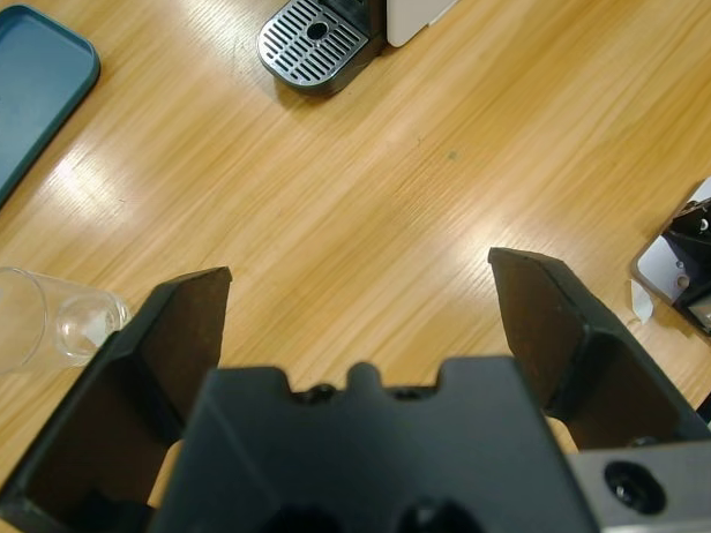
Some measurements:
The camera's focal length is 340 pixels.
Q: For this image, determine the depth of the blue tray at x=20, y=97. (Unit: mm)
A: About 357 mm.
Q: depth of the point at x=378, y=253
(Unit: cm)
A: About 29.4 cm.
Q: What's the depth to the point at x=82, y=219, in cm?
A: About 32.5 cm.
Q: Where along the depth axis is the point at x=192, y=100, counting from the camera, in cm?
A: About 34.0 cm.
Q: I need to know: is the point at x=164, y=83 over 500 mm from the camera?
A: Nope.
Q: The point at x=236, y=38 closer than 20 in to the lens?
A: Yep.
